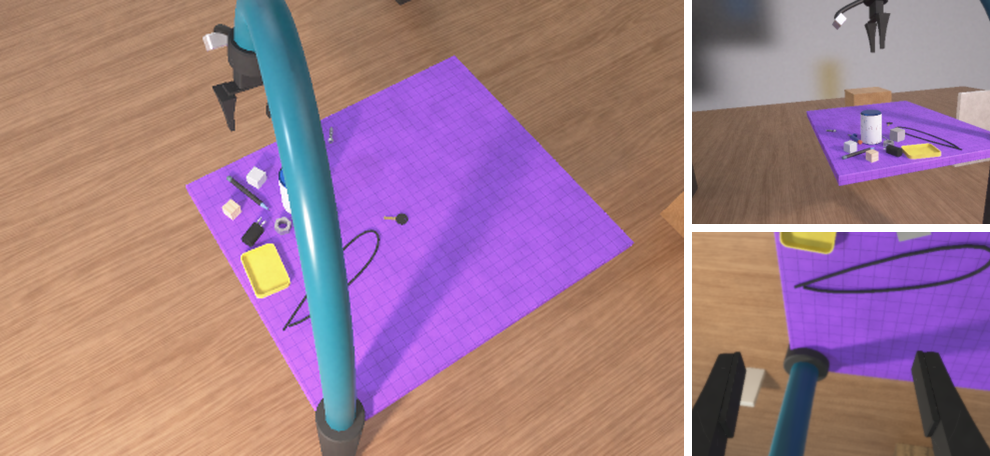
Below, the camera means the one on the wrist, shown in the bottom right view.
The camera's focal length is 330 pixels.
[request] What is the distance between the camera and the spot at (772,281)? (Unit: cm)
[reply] About 148.7 centimeters
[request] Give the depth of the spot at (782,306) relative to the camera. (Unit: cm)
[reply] About 159.9 centimeters
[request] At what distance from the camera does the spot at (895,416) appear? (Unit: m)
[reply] About 2.265 meters
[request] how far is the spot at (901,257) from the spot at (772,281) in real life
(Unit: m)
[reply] About 1.126 meters
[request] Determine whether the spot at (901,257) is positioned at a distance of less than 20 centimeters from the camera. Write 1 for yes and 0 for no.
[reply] 0
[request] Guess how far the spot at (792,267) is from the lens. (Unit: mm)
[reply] About 488 millimeters
